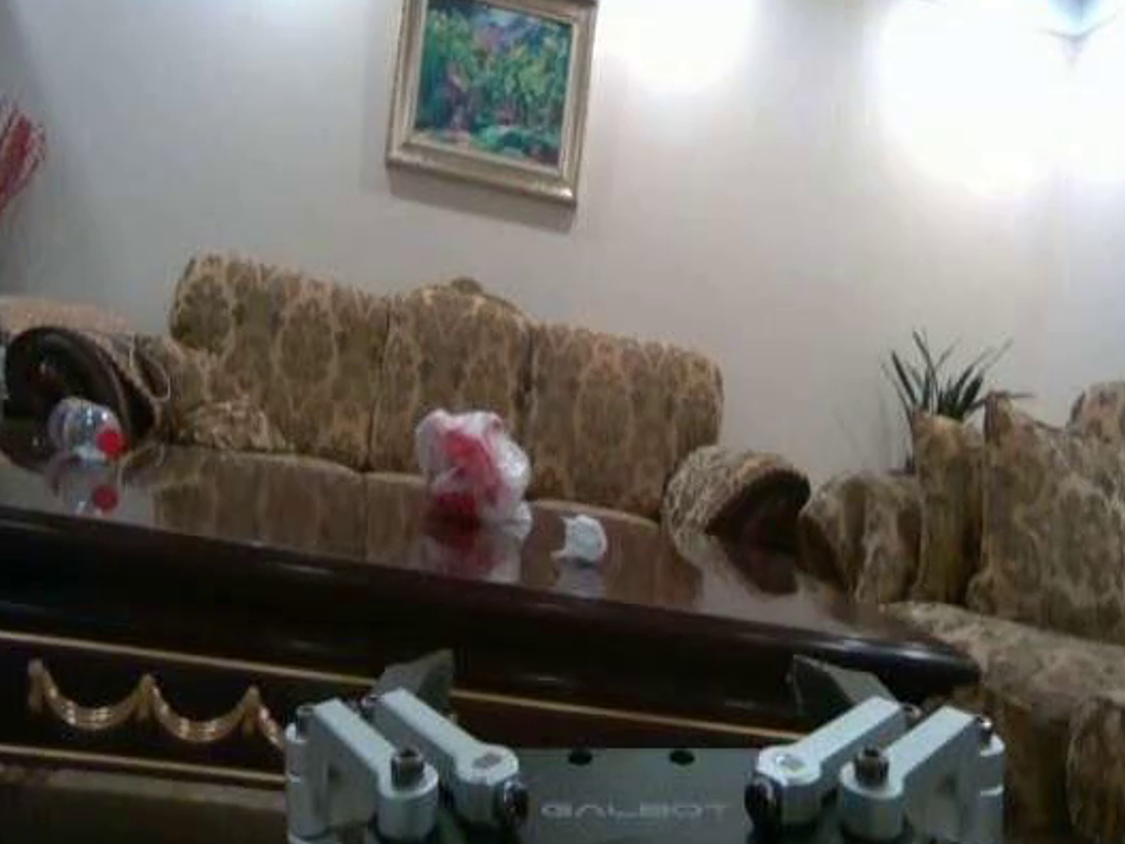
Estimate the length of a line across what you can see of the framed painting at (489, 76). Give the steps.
Actual span ≈ 78.8 cm
Edge pixels: (397, 65), (587, 89)
Span in pixels = √((587 - 397)² + (89 - 65)²) = 192 px
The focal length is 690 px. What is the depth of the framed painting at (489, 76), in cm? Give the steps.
Distance from the camera = focal length · actual span / span in pixels = 690 · 78.8 / 192 = 283.2 cm
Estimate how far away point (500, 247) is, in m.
2.92
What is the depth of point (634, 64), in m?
2.97
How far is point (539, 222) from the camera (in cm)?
293.8
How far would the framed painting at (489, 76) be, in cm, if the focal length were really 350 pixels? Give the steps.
Distance from the camera = focal length · actual span / span in pixels = 350 · 78.8 / 192 = 143.6 cm
